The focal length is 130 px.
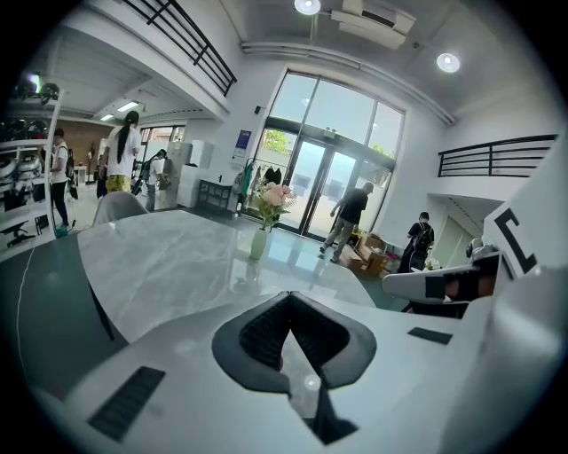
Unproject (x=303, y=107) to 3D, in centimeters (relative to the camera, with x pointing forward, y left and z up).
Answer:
(268.4, -42.1, 298.3)

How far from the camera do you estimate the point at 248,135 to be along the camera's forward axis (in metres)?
2.702

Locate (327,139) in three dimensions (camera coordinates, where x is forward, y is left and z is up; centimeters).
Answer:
(281.2, -95.5, 209.4)

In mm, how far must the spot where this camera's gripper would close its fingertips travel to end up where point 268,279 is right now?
350

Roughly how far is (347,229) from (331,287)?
7.254ft

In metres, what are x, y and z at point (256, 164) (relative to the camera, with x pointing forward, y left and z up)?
(2.939, 0.705, 1.468)

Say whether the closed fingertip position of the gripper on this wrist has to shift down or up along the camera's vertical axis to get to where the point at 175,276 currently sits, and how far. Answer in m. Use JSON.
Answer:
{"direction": "down", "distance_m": 0.081}

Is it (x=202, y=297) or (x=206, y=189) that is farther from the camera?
(x=206, y=189)

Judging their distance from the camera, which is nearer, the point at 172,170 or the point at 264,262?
the point at 264,262

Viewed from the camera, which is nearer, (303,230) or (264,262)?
(264,262)

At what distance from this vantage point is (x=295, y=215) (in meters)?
3.341

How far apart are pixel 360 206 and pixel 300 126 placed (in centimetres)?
235.8

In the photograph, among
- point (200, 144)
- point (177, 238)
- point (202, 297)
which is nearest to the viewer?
point (202, 297)

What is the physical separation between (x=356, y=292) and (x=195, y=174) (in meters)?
3.459

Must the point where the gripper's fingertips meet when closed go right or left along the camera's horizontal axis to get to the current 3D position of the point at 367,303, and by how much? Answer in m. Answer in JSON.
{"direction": "right", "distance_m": 0.303}

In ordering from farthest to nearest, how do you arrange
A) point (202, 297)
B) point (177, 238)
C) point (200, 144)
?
point (200, 144) > point (177, 238) > point (202, 297)

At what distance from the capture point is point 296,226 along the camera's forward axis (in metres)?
3.396

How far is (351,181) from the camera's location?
9.834 ft

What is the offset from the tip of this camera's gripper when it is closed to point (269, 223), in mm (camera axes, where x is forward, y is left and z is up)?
(387, 74, 68)

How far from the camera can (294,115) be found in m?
2.766

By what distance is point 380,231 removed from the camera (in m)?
2.916

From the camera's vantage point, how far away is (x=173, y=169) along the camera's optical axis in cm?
259.4

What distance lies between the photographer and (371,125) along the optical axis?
2596 millimetres

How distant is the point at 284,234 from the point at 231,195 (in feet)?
5.160

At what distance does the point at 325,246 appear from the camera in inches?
110.62

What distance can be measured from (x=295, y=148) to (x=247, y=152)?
1.151 metres

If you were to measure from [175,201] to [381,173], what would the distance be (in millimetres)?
5225
